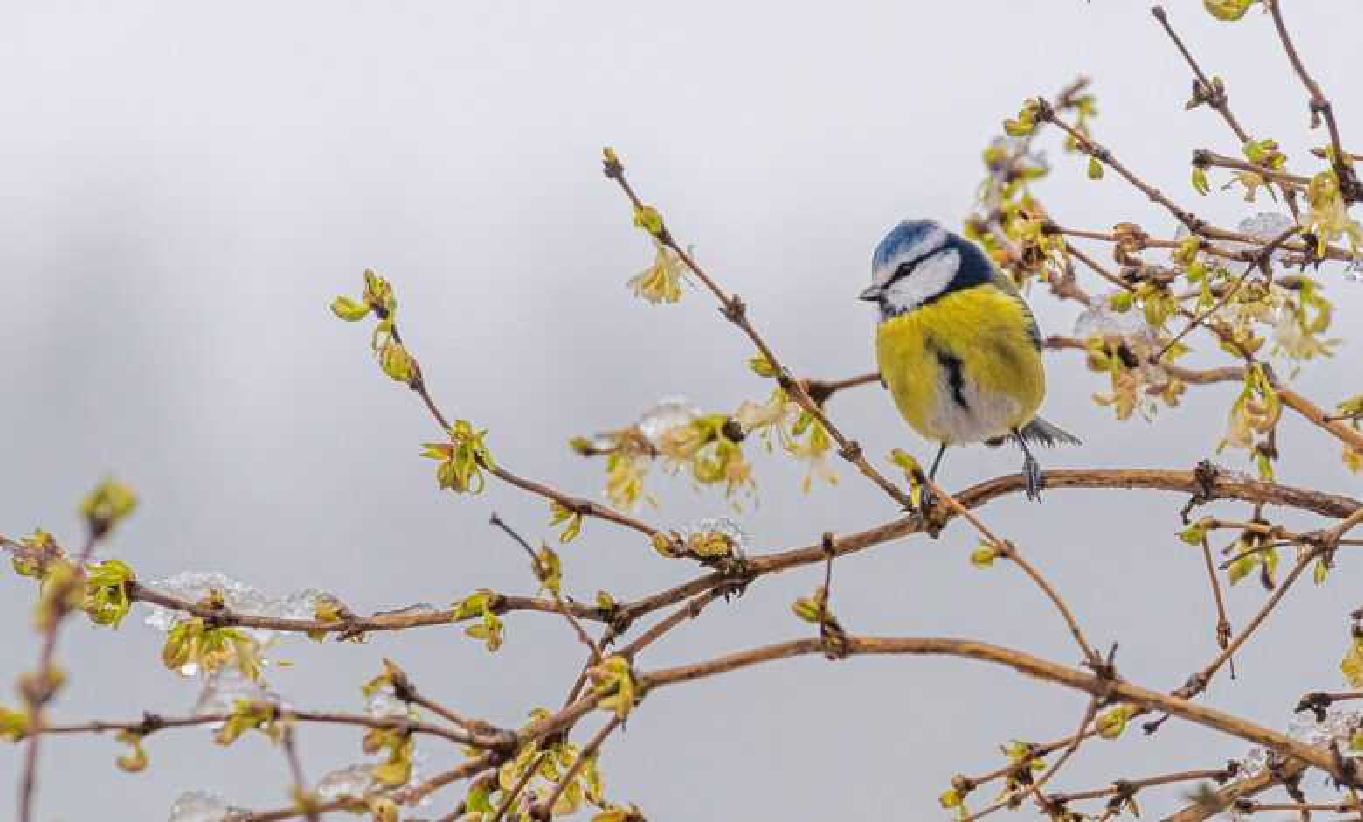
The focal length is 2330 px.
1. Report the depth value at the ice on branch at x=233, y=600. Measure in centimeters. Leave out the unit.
71.2
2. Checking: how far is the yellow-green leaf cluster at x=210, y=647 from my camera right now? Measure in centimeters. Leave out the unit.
70.9
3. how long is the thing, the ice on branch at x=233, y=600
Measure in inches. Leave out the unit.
2.2
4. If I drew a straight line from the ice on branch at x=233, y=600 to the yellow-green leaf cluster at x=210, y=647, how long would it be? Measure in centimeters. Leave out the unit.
1.6
